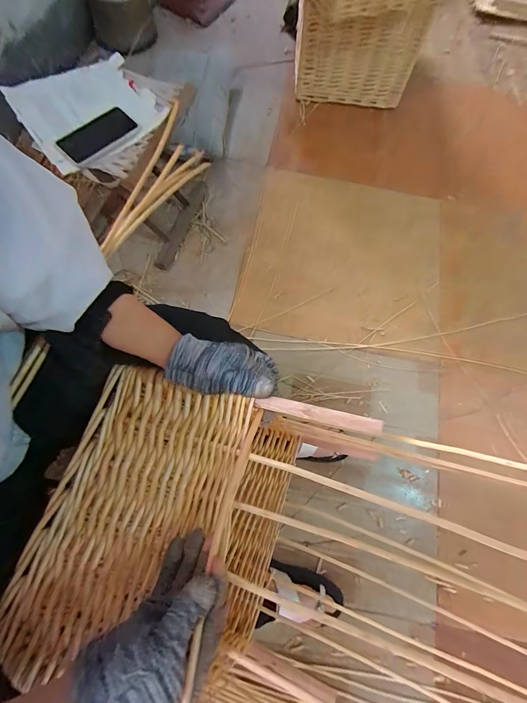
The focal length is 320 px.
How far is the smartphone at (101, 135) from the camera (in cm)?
64.4
